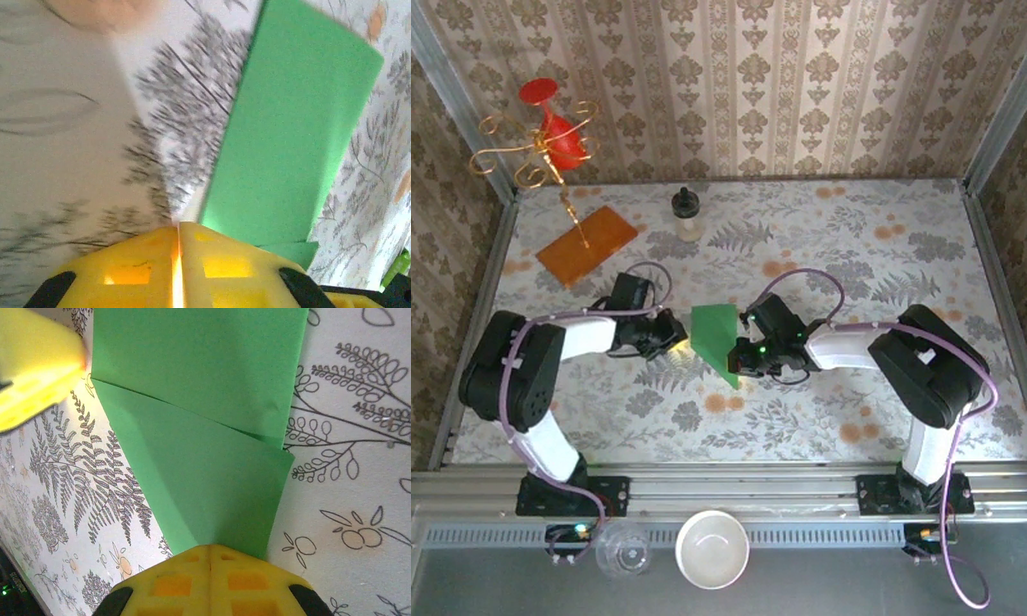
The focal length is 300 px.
* **claw tip to the paper located at (294, 120) distance:** 6.6 cm
